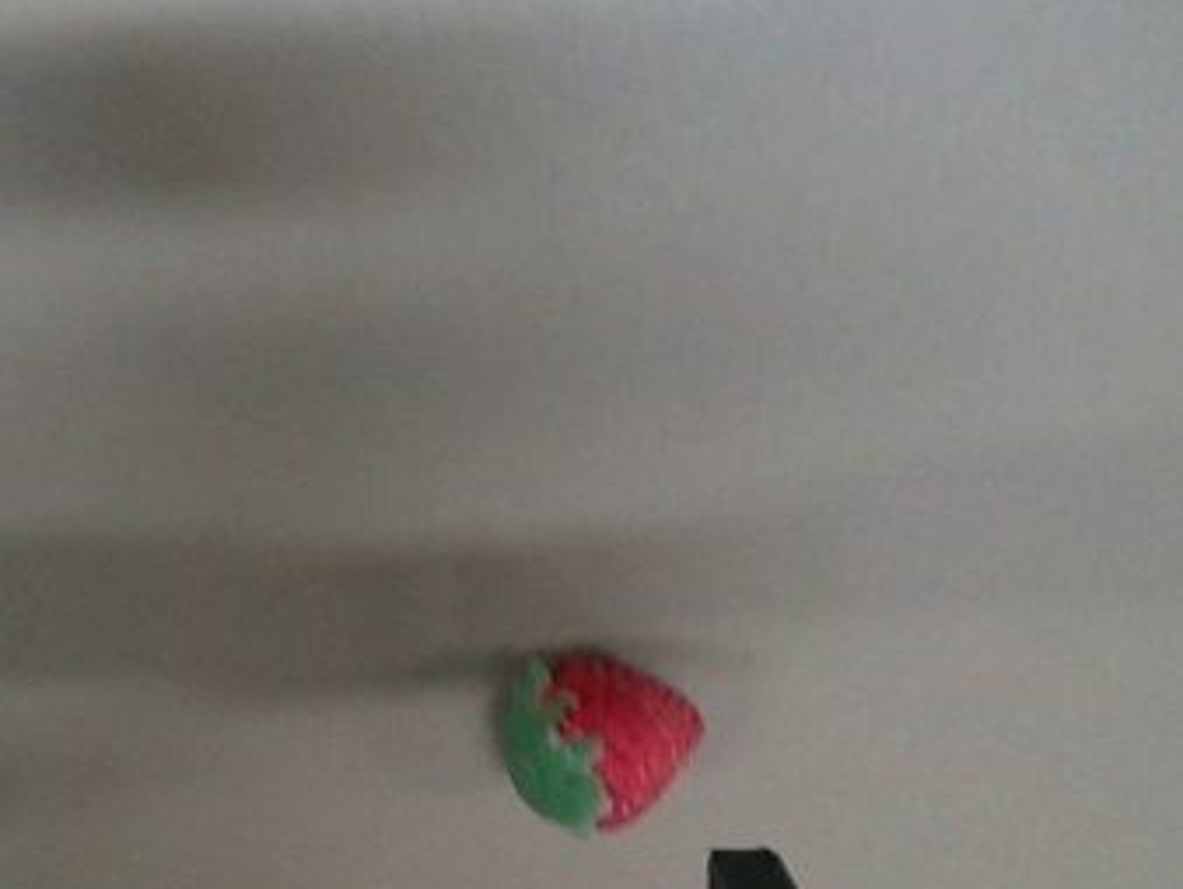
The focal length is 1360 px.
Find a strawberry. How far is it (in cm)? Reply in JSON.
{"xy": [596, 733], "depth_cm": 23.9}
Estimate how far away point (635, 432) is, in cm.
23.7
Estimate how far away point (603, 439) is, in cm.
23.7
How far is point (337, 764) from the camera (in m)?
0.26
